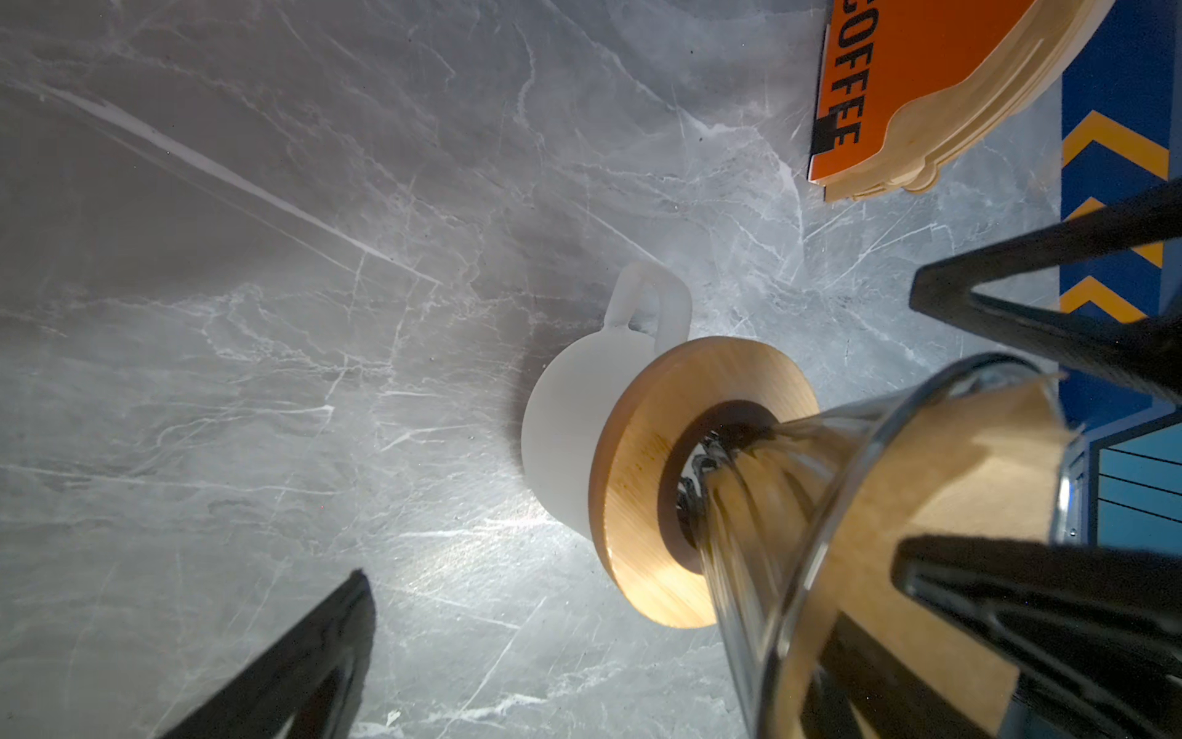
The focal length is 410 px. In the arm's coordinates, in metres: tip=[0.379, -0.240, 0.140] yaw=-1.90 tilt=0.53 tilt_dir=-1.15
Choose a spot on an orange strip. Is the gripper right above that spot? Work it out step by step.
Orange strip: at (927, 84)
Going straight down, the gripper lands at: (473, 442)
Error right in the picture ≈ 0.229 m
Error up in the picture ≈ 0.170 m
Picture right, in the arm's axes = (cos(yaw), sin(yaw)) = (cos(-1.90), sin(-1.90)) = (-0.323, -0.946)
Picture up, in the arm's axes = (-sin(yaw), cos(yaw)) = (0.946, -0.323)
Move = error right × picture right + error up × picture up = 0.229 × (-0.323, -0.946) + 0.170 × (0.946, -0.323) = (0.087, -0.272) m
Goal = tip + move = (0.379, -0.240) + (0.087, -0.272) = (0.466, -0.512) m
Distance to move = √(0.087² + (-0.272)²) = 0.286 m
Lined up (within 0.02 m)? 0.286 ≥ 0.02, so no
